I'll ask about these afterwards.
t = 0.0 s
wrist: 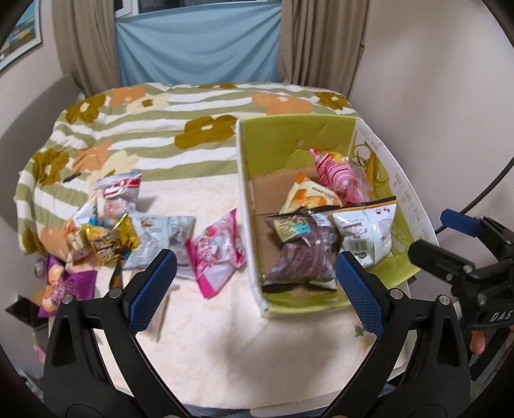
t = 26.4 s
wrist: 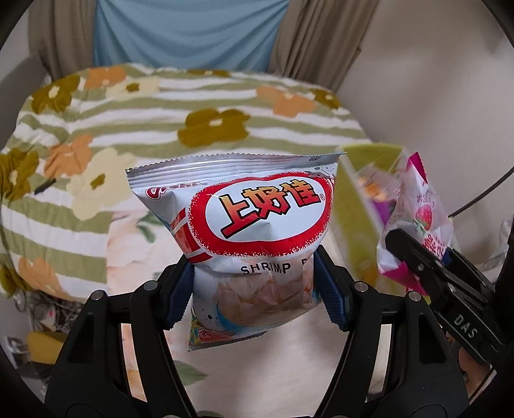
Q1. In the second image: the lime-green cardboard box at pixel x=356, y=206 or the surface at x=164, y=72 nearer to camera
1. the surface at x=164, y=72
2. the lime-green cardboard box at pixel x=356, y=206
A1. 2

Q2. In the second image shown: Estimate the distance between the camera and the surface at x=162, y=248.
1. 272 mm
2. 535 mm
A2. 1

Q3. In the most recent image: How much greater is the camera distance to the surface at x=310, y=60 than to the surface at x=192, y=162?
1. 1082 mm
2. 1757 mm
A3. 1

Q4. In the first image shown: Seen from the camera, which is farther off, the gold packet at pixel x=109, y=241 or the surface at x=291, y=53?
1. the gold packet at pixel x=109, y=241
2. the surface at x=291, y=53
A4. 2

